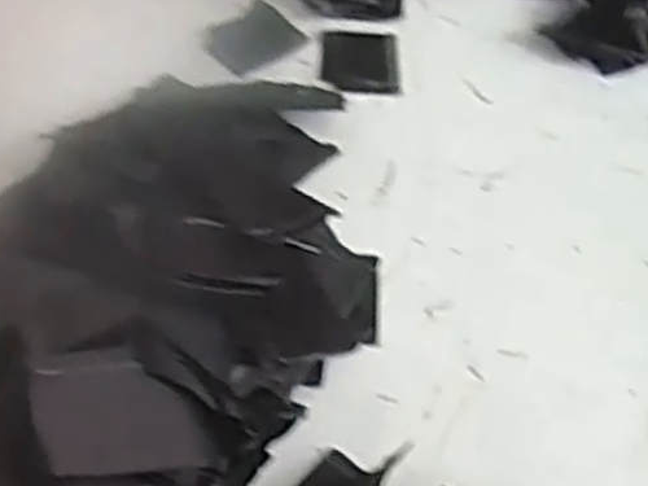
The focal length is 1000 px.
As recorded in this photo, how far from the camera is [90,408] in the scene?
37.7 centimetres

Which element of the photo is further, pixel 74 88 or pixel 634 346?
pixel 74 88

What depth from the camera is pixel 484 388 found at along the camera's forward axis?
47.4 cm

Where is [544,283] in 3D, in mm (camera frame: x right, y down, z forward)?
(113, 21, 519)

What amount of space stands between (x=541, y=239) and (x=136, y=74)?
255mm

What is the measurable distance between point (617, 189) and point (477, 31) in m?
0.146

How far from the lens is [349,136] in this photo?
56.8 cm

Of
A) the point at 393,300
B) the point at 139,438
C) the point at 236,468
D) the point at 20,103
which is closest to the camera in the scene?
the point at 139,438

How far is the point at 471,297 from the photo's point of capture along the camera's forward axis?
50.5 cm

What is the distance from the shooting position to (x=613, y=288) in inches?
20.61

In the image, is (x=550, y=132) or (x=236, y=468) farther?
(x=550, y=132)

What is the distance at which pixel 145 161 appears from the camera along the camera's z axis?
0.478m

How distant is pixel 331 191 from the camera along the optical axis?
53.8 cm

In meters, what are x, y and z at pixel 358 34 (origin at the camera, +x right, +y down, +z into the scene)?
(0.021, -0.131, 0.628)

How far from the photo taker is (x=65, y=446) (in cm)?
36.0

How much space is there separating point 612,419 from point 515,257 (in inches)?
3.87

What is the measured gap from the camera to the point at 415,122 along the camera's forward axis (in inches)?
22.93

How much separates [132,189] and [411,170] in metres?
0.170

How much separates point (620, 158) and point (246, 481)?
29.1 cm

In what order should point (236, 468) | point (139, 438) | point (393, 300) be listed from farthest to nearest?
1. point (393, 300)
2. point (236, 468)
3. point (139, 438)

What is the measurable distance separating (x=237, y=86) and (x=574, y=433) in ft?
0.891

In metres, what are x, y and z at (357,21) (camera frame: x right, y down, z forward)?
(0.021, -0.140, 0.631)
